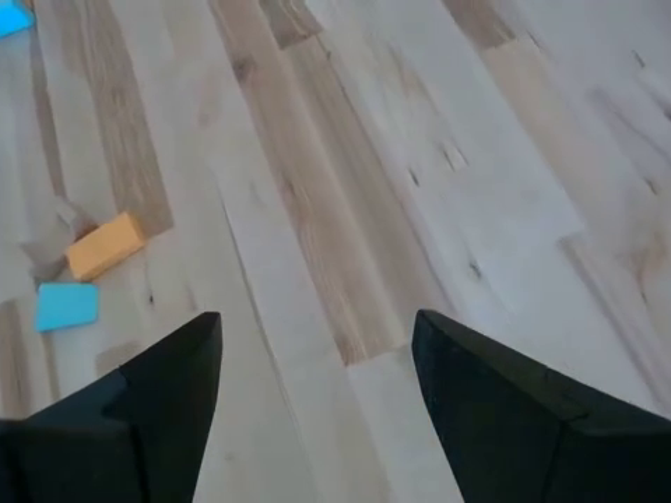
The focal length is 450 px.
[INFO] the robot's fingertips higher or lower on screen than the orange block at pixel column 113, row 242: lower
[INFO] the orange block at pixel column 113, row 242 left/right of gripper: left
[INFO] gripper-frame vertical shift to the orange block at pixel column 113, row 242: down by 5.9 cm
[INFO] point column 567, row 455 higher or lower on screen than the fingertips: lower
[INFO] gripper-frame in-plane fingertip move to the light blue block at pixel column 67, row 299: left by 17.2 cm, down by 9.9 cm
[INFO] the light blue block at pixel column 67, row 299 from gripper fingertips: 29.5 cm
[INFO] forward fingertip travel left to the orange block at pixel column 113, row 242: 23.9 cm
